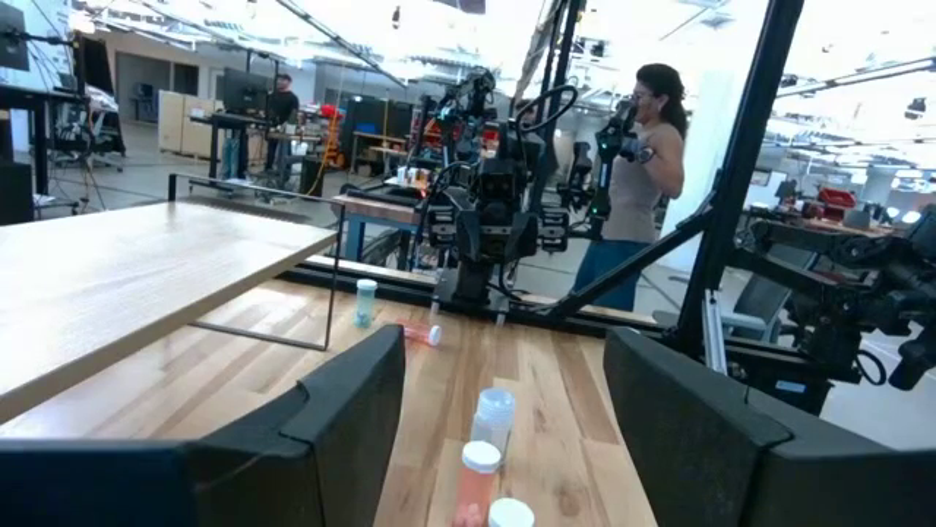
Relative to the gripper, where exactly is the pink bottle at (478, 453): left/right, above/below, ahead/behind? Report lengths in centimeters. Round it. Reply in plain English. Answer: Measured from the fingertips in the gripper frame, the pink bottle at (478, 453) lies 1 centimeter left, 17 centimeters down and 16 centimeters forward.
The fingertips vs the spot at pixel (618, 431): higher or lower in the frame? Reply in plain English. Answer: In the frame, the fingertips appear higher than the spot at pixel (618, 431).
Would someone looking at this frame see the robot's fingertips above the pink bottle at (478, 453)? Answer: Yes.
